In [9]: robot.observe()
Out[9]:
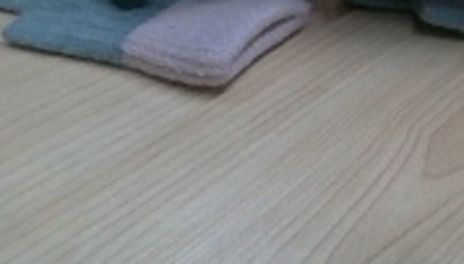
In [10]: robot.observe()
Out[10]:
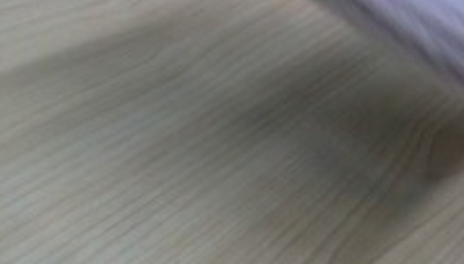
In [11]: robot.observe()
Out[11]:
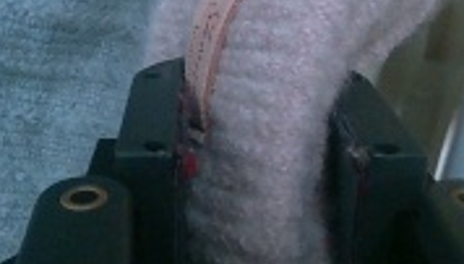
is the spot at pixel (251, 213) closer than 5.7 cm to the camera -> No
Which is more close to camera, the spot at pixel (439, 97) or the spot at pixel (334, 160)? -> spot at pixel (334, 160)
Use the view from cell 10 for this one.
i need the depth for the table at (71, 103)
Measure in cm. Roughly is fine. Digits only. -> 23
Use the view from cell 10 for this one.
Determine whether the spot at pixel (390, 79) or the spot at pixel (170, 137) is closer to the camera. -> spot at pixel (170, 137)
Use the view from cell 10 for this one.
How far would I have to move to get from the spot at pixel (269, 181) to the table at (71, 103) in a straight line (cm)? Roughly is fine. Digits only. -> 9
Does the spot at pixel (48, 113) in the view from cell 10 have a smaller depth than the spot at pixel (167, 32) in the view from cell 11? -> No
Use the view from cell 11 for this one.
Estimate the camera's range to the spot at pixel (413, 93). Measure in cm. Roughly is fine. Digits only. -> 21
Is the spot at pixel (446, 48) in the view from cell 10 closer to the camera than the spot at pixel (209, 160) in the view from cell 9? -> Yes
